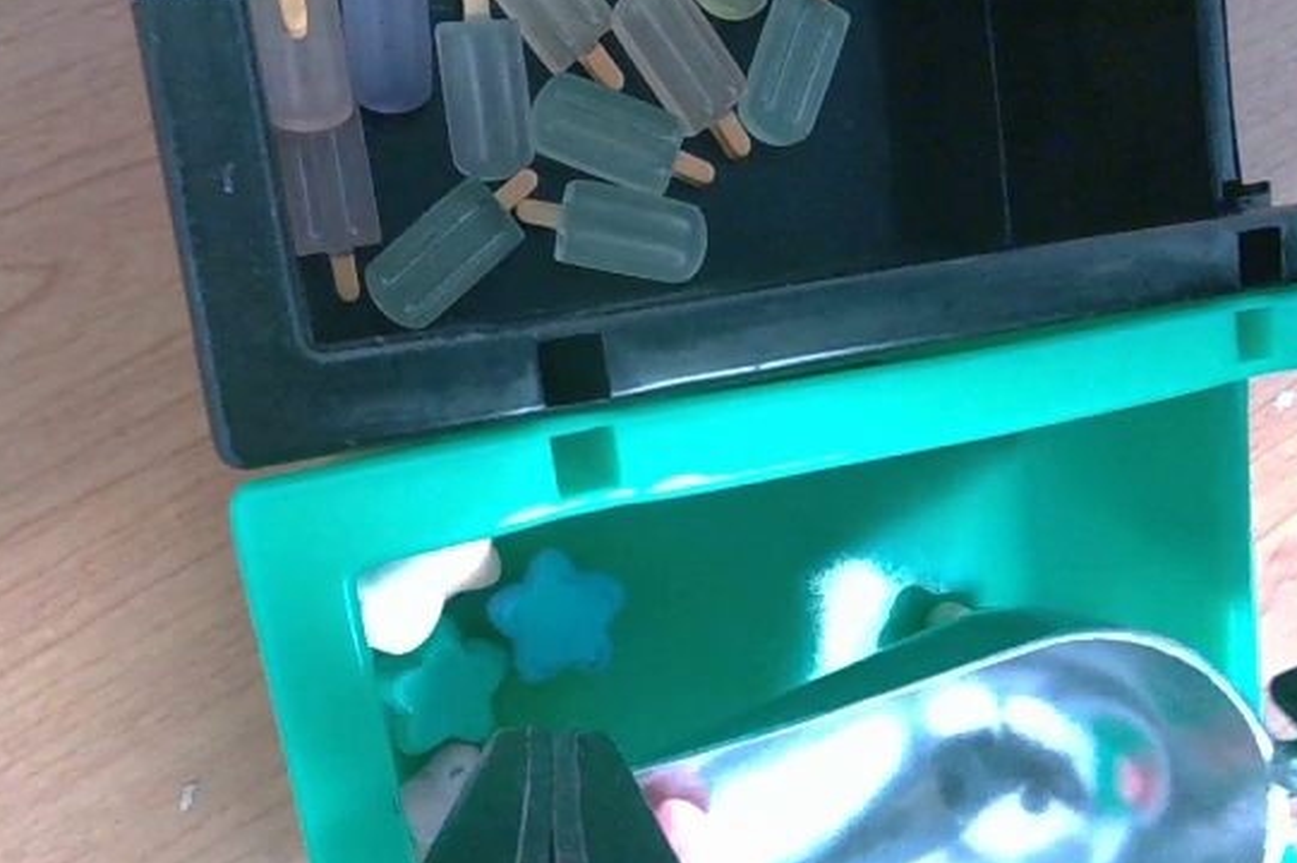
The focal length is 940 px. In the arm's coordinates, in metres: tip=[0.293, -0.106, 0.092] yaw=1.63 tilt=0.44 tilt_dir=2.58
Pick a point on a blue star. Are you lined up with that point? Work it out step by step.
Blue star: at (559, 612)
Spot straight below the gripper: (450, 624)
Gap right in the picture ≈ 0.019 m
Gap up in the picture ≈ 0.001 m
Picture right, in the arm's axes = (cos(yaw), sin(yaw)) = (cos(1.63), sin(1.63)) = (-0.059, 0.998)
Picture up, in the arm's axes = (-sin(yaw), cos(yaw)) = (-0.998, -0.059)
Move = gap right × picture right + gap up × picture up = 0.019 × (-0.059, 0.998) + 0.001 × (-0.998, -0.059) = (-0.002, 0.019) m
New position = tip + move = (0.293, -0.106) + (-0.002, 0.019) = (0.291, -0.087) m
Length of the move = √((-0.002)² + 0.019²) = 0.019 m
Lined up (within 0.02 m)? 0.019 < 0.02, so yes
